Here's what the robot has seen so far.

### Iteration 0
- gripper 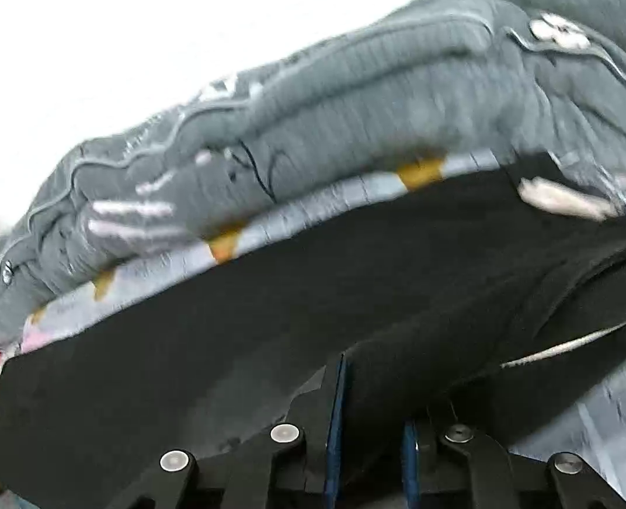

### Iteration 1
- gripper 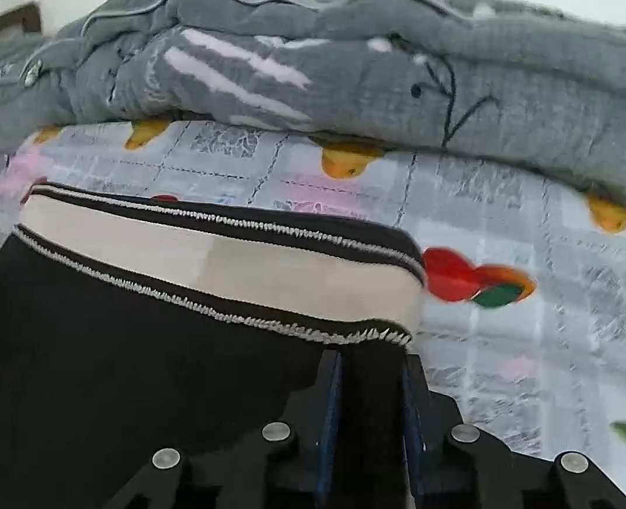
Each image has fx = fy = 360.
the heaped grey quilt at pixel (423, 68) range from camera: 24.6 cm.
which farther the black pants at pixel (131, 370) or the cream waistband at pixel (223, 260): The cream waistband.
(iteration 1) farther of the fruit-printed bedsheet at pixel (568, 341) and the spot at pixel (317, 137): The spot at pixel (317, 137).
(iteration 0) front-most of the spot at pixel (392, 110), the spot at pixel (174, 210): The spot at pixel (392, 110).
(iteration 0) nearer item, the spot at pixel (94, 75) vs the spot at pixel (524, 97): The spot at pixel (524, 97).
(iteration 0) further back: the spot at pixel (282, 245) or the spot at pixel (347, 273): The spot at pixel (282, 245).
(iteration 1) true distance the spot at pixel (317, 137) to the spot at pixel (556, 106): 21.0 cm.
